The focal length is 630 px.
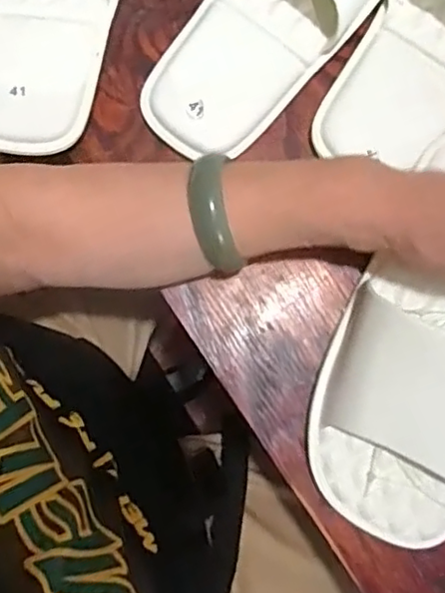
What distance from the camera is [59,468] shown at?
28.8 cm

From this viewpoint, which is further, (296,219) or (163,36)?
(163,36)

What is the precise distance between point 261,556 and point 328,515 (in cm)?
16.6

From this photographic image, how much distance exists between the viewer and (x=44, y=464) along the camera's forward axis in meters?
0.278

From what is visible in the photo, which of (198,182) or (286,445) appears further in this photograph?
(286,445)

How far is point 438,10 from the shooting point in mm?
380

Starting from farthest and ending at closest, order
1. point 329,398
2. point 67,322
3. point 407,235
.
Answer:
1. point 67,322
2. point 329,398
3. point 407,235

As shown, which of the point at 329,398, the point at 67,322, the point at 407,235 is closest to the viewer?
the point at 407,235

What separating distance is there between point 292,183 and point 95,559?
0.650ft

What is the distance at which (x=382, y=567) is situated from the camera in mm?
373

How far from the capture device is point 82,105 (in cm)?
37.8

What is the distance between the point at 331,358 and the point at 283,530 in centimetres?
21.8

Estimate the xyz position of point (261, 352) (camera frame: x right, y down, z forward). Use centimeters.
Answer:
(2.4, 3.3, 38.7)

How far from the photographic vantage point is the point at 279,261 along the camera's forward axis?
38.8cm

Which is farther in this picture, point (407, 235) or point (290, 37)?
point (290, 37)

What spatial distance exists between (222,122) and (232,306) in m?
0.115

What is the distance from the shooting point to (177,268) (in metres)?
0.361

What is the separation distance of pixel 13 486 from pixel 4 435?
0.78 inches

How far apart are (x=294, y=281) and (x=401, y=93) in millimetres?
137

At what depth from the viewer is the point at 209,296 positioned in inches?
15.24

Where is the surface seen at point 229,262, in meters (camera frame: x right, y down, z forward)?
(0.004, -0.020, 0.348)

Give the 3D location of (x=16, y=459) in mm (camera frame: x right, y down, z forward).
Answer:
(-84, 65, 264)

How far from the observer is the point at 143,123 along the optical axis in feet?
1.279
